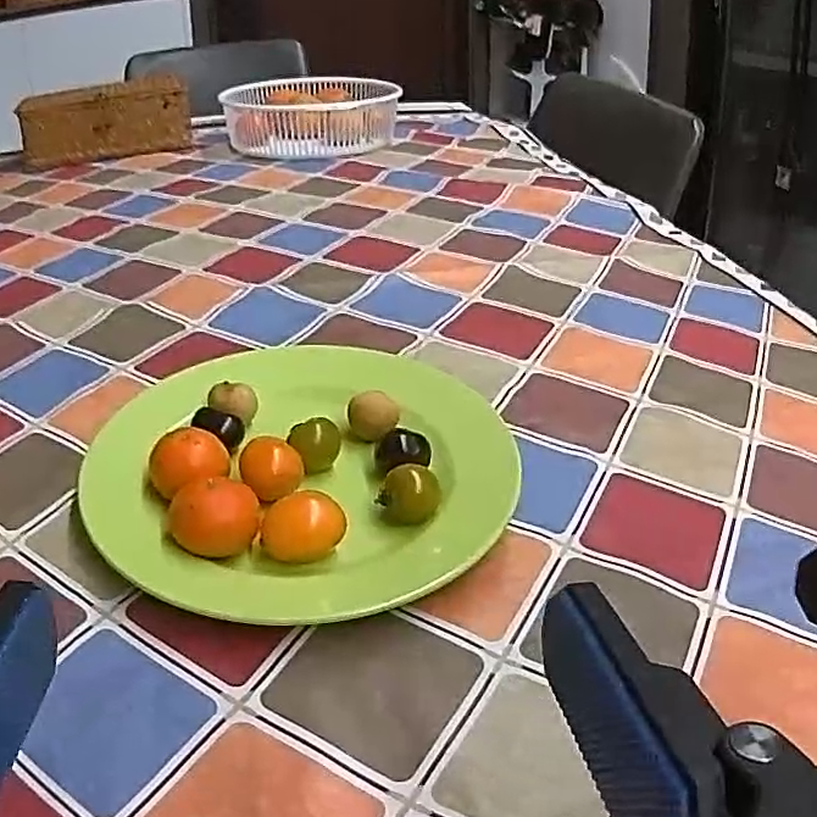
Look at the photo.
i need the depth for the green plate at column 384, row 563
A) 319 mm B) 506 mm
A) 319 mm
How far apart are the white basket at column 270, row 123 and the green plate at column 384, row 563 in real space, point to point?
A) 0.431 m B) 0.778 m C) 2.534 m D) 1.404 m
B) 0.778 m
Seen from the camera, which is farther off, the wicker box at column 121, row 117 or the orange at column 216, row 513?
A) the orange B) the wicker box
B) the wicker box
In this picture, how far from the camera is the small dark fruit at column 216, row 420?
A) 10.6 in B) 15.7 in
B) 15.7 in
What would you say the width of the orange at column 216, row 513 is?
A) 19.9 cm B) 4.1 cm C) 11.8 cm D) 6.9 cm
B) 4.1 cm
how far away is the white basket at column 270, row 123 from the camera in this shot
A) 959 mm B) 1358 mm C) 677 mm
A) 959 mm
